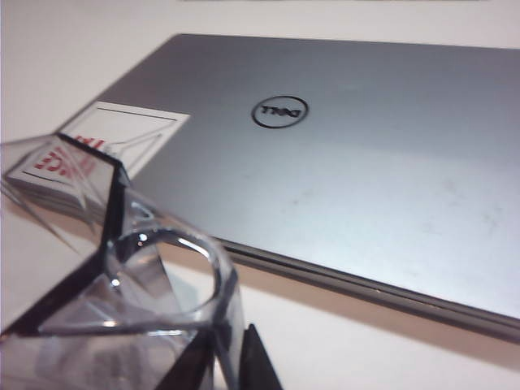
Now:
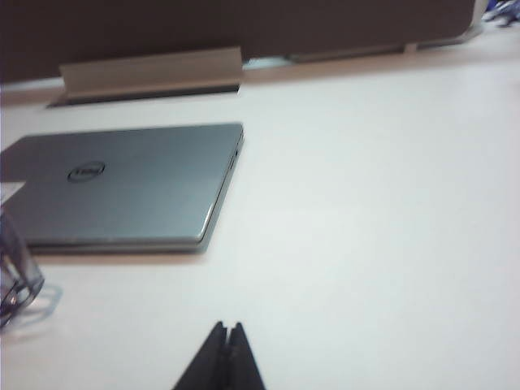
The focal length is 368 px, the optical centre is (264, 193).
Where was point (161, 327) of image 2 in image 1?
out of view
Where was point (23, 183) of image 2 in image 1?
[186, 116]
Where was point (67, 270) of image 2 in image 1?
[269, 308]
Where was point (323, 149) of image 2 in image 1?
out of view
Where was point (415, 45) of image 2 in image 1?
out of view
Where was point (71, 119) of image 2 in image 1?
[230, 15]
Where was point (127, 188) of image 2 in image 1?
[360, 162]
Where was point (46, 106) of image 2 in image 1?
out of view
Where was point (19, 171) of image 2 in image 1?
[176, 91]
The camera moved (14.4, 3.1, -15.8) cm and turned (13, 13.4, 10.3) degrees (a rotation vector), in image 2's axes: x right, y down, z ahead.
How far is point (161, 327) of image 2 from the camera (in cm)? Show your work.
In image 1: out of view, so can't triangulate
Depth by eye: about 25.7 cm
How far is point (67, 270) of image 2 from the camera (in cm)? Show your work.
In image 1: (269, 308)
Lens distortion: small
With the camera's turn undone = (269, 308) rotated by (-13, -13.4, -10.3) degrees = (209, 417)
Shift in y = 417 - 270 = 147 px
Pixels from centre = 417 - 193 = 224 px
Depth = (focal length * move down - pixels from centre * move ahead) / shift = (368 * 3.1 - 224 * (-15.8)) / 147 = (1140.8 - (-3539.2)) / 147 = 4680 / 147 = 31.8 cm
